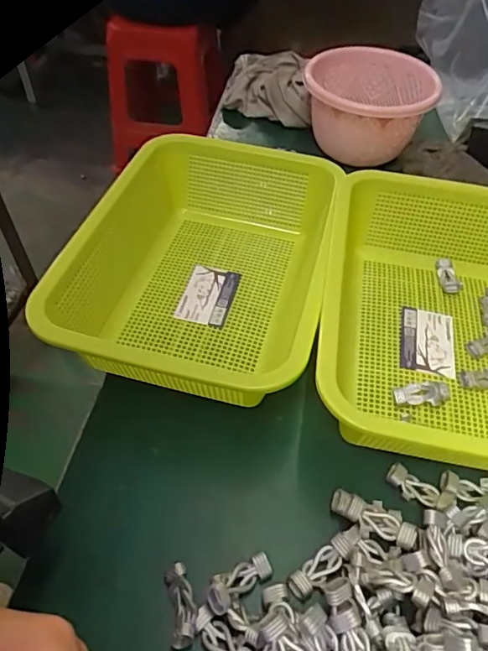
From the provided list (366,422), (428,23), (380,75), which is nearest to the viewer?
(366,422)

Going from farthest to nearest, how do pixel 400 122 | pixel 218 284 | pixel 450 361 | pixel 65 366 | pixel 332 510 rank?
1. pixel 65 366
2. pixel 400 122
3. pixel 218 284
4. pixel 450 361
5. pixel 332 510

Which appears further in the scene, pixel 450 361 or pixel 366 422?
pixel 450 361

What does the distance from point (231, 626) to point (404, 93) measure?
0.589m

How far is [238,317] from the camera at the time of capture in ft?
1.439

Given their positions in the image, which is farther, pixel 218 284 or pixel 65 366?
pixel 65 366

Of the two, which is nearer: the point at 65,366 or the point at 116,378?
the point at 116,378

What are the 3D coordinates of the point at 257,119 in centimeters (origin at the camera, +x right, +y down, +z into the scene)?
(1.7, -25.7, 63.6)

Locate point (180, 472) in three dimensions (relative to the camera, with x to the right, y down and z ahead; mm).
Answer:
(-44, 102, 352)

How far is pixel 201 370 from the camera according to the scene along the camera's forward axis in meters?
0.318

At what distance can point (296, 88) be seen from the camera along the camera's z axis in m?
0.600

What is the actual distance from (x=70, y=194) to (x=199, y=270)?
1.228 m

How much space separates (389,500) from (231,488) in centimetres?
10.7

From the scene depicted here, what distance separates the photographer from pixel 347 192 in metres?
0.457

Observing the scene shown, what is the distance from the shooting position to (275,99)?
60.9 centimetres

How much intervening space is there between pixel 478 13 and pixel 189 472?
65.7 cm

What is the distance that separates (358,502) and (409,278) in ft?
0.761

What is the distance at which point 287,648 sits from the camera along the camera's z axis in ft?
0.887

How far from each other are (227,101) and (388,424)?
0.493 m

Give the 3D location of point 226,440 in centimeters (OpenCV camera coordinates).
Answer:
(-1.2, 8.3, 36.7)

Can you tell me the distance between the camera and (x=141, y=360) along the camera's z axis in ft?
1.048

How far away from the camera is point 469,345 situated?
1.376ft

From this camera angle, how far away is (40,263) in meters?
1.426
